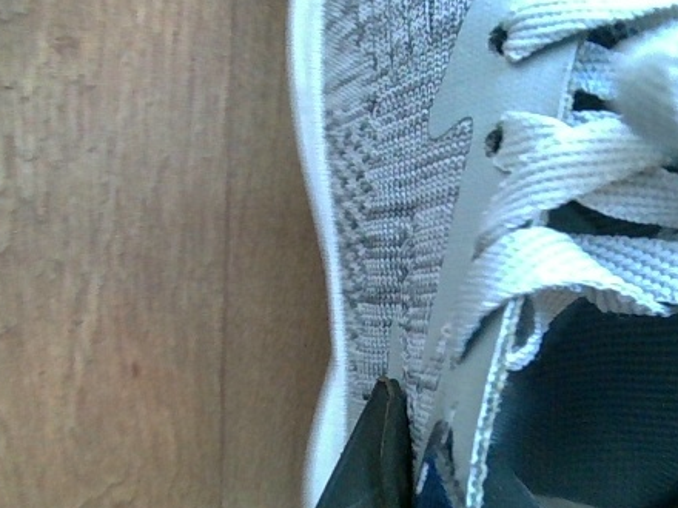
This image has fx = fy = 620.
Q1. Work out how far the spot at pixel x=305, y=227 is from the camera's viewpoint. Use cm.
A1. Roughly 17.5cm.

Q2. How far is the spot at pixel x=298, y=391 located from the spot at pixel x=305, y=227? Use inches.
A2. Roughly 2.1in.

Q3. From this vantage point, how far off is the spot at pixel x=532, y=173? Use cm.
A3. Roughly 7.1cm.

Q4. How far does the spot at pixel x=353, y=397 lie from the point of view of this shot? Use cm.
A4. Roughly 11.5cm.

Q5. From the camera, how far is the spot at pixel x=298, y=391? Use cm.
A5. Roughly 19.2cm.

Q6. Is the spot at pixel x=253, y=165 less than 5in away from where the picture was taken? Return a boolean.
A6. False

